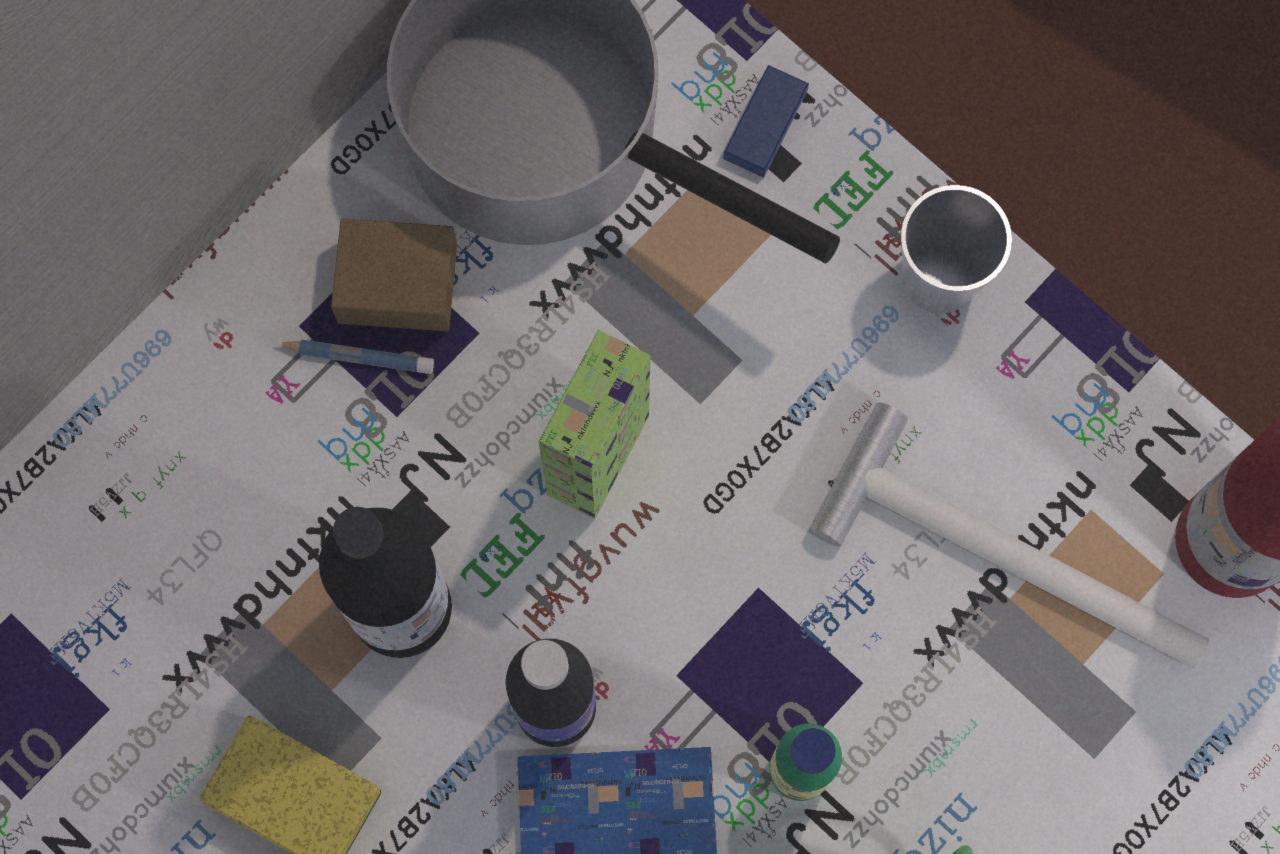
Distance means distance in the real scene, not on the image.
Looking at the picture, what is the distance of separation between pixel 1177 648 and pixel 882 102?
4.005ft

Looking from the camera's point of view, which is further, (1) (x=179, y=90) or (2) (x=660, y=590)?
(2) (x=660, y=590)

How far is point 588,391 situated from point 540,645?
191 millimetres

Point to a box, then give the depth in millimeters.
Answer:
(596, 424), 1690 millimeters

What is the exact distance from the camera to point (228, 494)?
1863mm

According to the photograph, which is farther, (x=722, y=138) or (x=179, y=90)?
(x=722, y=138)

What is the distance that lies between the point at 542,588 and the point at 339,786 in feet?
0.689

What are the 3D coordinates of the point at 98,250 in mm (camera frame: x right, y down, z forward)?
(-381, -124, 1742)

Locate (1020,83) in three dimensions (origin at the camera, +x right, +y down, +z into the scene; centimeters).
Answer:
(44.7, -40.3, 290.8)

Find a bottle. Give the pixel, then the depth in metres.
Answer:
(805, 762), 1.681 metres

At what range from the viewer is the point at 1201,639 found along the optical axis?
71.48 inches

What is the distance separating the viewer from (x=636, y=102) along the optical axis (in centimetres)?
193.1

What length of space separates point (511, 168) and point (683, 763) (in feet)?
1.568

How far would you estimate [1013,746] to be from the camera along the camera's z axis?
5.973 feet

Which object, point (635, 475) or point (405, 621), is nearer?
point (405, 621)

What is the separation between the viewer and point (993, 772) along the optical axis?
5.958ft

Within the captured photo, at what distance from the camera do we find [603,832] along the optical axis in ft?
5.890

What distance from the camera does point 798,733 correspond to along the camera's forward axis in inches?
67.30

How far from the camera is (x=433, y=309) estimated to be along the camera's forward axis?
1.848 m
